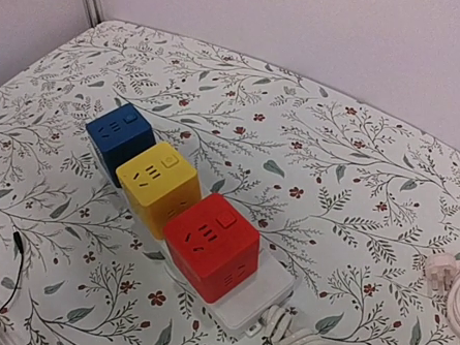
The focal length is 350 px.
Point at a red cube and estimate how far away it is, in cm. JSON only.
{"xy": [213, 242], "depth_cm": 27.3}
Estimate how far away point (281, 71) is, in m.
0.559
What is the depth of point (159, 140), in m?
0.462
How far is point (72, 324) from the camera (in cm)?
32.1
